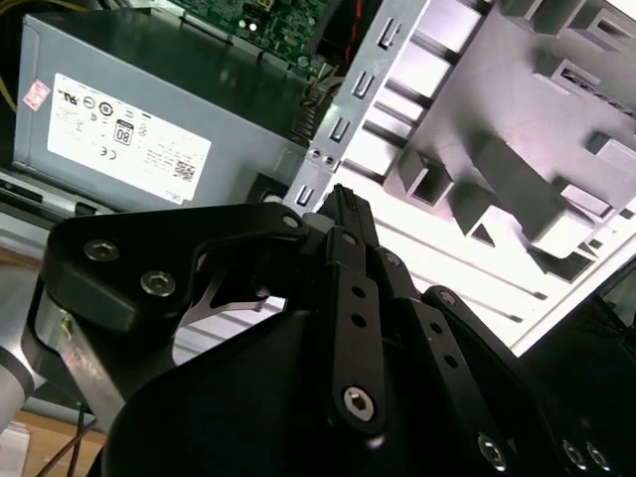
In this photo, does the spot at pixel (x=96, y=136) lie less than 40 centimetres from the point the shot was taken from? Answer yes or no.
Yes.
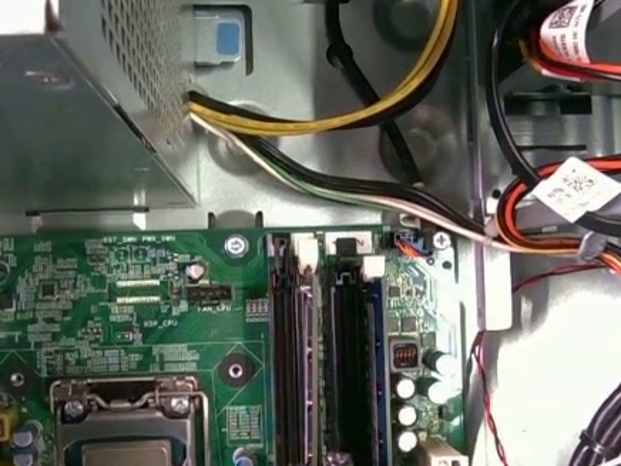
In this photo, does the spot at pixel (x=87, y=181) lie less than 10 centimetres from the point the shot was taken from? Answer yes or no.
No.
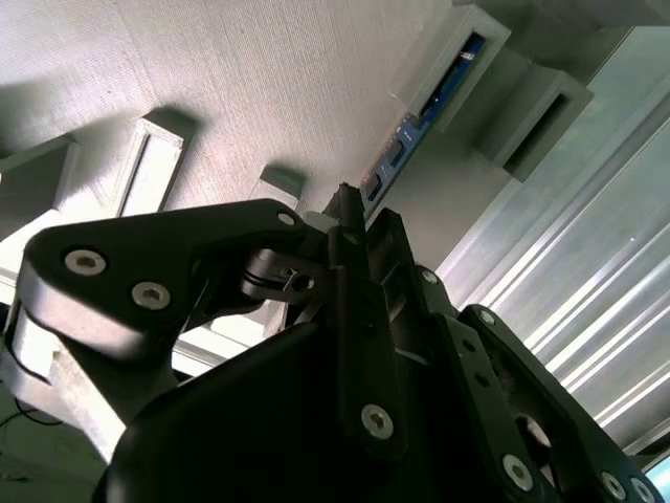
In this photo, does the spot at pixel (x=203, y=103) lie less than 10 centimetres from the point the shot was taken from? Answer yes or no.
No.
